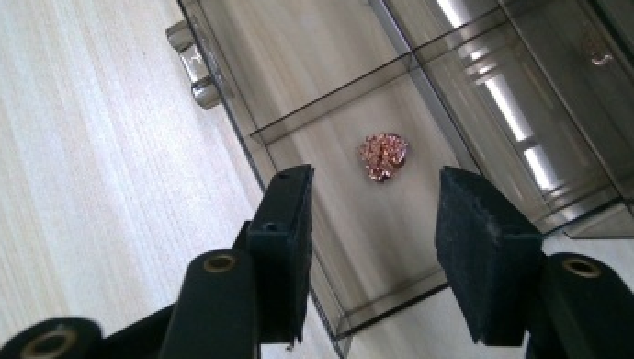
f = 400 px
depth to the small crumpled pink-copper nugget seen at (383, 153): 15 centimeters
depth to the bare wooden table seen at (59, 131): 17 centimeters
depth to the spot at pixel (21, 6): 18 centimeters
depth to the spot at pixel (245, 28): 17 centimeters
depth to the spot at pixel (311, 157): 16 centimeters
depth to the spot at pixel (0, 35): 18 centimeters
